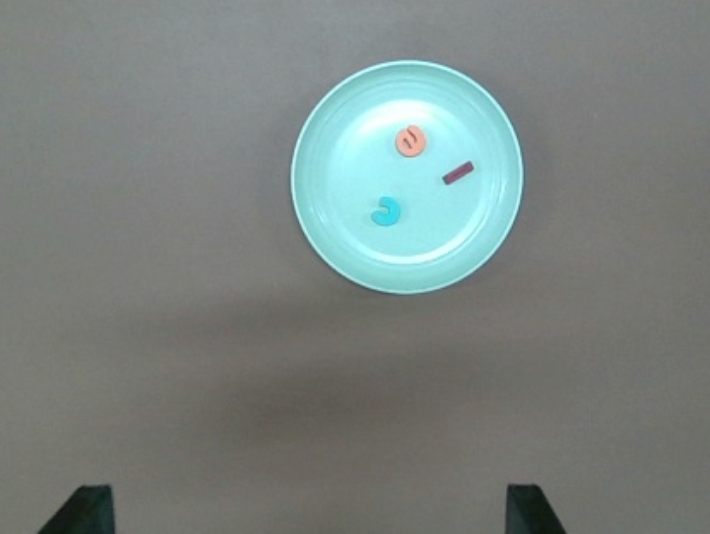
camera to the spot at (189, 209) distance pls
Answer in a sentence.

It's roughly 58.5 centimetres from the lens.

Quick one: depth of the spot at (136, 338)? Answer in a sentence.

It's roughly 60.5 centimetres from the lens.

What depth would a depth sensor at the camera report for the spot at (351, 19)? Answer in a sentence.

It's roughly 56.0 centimetres from the lens.

